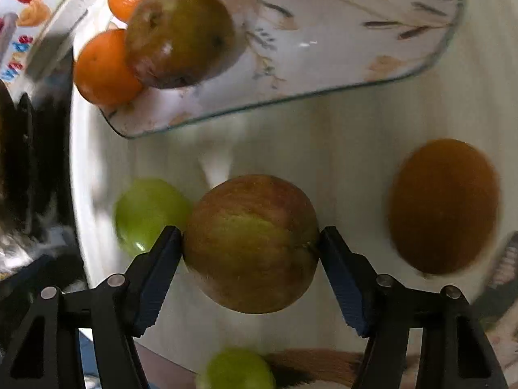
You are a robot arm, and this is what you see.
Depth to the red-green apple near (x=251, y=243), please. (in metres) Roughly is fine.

0.08 metres

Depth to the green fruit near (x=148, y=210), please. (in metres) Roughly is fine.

0.14 metres

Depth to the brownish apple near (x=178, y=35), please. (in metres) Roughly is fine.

0.10 metres

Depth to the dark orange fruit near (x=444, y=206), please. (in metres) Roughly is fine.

0.07 metres

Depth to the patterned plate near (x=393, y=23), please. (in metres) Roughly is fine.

0.10 metres

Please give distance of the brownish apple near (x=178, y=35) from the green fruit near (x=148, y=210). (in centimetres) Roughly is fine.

10 centimetres

